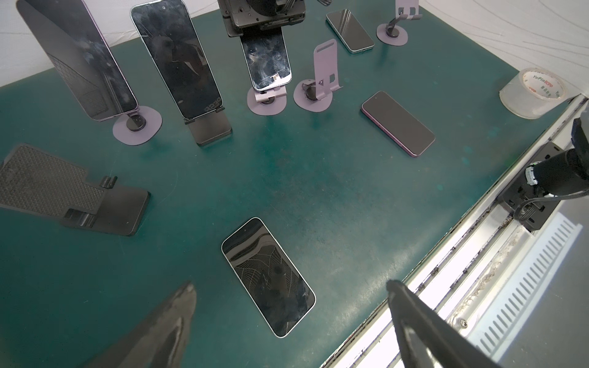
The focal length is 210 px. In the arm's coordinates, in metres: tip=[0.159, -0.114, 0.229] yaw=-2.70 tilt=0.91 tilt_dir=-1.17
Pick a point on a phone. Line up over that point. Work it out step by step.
Phone: at (270, 63)
Going straight down, the gripper lands at: (281, 286)
Offset right in the picture ≈ -0.022 m
Offset up in the picture ≈ 0.311 m
Picture right, in the arm's axes = (cos(yaw), sin(yaw)) = (cos(-2.70), sin(-2.70)) = (-0.904, -0.427)
Picture up, in the arm's axes = (-sin(yaw), cos(yaw)) = (0.427, -0.904)
Move = offset right * picture right + offset up * picture up = -0.022 * (-0.904, -0.427) + 0.311 * (0.427, -0.904) = (0.153, -0.272) m
Goal = tip + move = (0.159, -0.114) + (0.153, -0.272) = (0.312, -0.386) m
Length of the move = sqrt(0.153^2 + (-0.272)^2) = 0.312 m
Lined up to begin with (within 0.02 m)? 0.312 >= 0.02, so no
